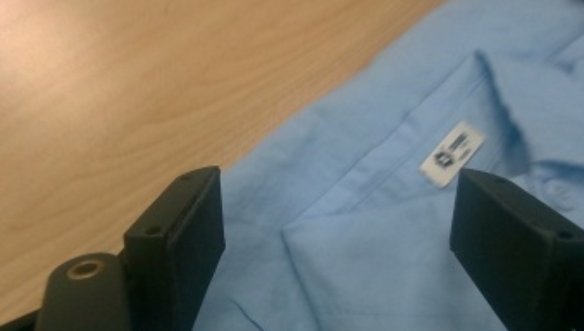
Which has the larger depth value, pixel (x=104, y=280) or pixel (x=121, y=157)?
Answer:
Pixel (x=121, y=157)
What distance is pixel (x=447, y=56) from the camera at in m?
Answer:
About 0.180 meters
Let me know the depth of the white label at pixel (x=452, y=152). Use m.
Answer:
About 0.149 meters
Not the pixel distance, the real one: how far is the white label at pixel (x=452, y=152) from pixel (x=512, y=281) in m?
Answer:
About 0.082 meters
Which is the far one, pixel (x=155, y=145) or pixel (x=73, y=42)?
Answer:
Pixel (x=73, y=42)
Is pixel (x=512, y=281) nearer the camera than pixel (x=519, y=74), or is it the reverse?
Answer:
Pixel (x=512, y=281)
